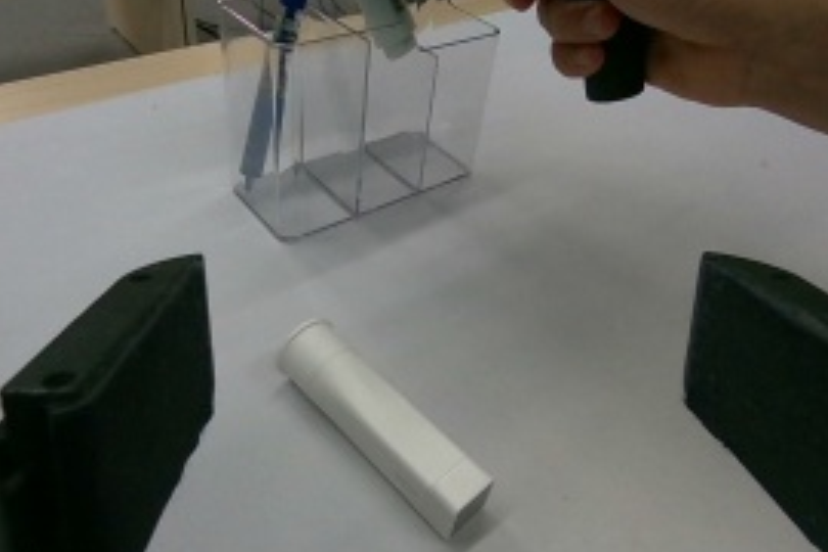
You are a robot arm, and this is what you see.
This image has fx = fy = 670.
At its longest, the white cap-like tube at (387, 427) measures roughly 8.9cm.
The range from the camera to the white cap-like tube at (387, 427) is 22.3cm.
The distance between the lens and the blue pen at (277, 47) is 26.2cm.
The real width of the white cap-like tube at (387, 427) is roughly 2.3cm.
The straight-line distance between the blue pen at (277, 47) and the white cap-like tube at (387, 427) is 15.1cm.
